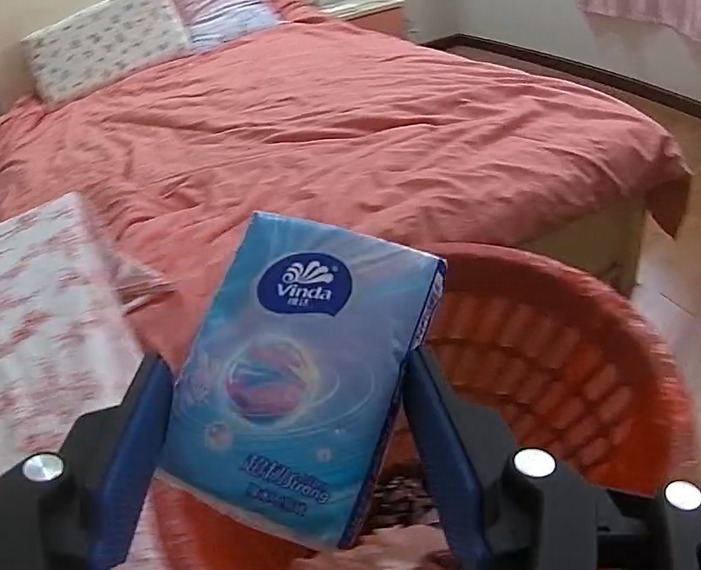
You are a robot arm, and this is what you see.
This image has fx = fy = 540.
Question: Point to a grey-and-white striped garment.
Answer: Not in this picture

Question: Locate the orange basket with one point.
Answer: column 597, row 364

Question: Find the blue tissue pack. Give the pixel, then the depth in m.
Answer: column 306, row 373, 0.114 m

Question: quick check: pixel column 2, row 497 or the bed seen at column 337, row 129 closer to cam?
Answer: pixel column 2, row 497

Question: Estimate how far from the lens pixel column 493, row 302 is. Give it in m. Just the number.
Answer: 0.356

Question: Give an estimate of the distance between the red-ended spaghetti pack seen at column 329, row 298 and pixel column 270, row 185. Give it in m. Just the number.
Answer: Not in the image

